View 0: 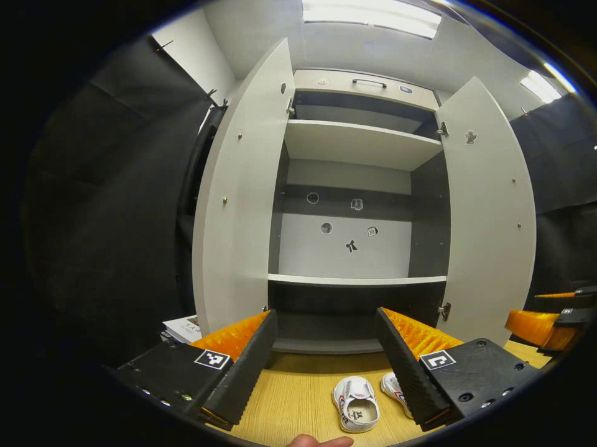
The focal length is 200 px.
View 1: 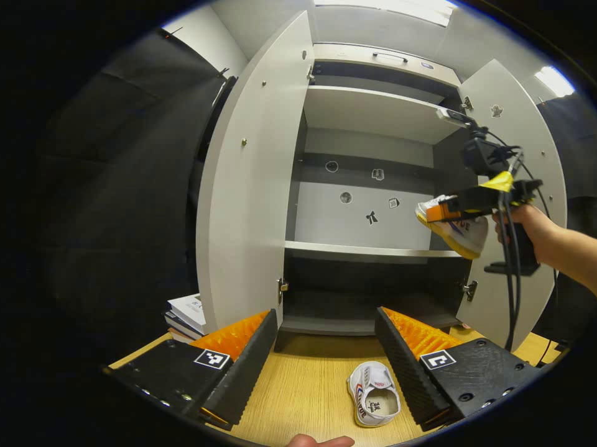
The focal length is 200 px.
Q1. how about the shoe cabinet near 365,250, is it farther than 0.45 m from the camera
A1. No

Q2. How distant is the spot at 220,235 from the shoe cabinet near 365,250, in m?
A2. Approximately 0.261 m

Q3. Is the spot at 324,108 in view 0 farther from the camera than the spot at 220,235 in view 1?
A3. Yes

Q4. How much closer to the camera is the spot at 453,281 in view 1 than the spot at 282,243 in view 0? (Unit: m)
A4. 0.272 m

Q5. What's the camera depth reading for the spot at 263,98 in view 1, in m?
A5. Approximately 0.197 m

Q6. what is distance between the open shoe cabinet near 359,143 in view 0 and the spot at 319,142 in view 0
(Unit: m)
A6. Approximately 0.119 m

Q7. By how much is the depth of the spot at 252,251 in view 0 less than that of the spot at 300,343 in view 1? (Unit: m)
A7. 0.092 m

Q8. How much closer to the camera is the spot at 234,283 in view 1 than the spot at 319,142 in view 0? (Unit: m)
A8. 0.363 m

